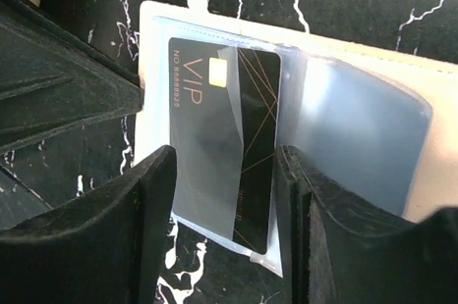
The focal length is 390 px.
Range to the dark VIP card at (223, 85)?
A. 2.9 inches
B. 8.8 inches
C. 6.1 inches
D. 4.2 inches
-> C
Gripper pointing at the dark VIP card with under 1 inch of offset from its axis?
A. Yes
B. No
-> A
